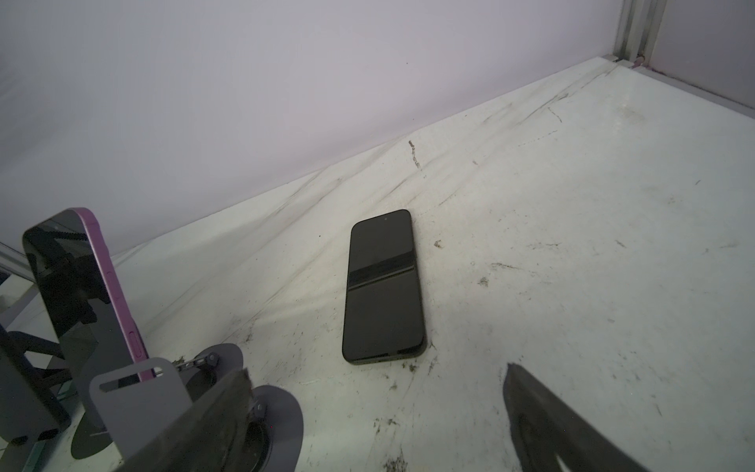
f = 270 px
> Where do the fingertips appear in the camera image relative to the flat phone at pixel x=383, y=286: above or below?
below
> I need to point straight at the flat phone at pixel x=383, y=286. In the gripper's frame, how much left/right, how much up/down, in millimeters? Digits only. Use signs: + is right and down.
[+13, +69]
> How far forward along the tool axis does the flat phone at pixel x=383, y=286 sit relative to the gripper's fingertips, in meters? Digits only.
0.135
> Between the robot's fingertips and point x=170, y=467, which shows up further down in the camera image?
point x=170, y=467
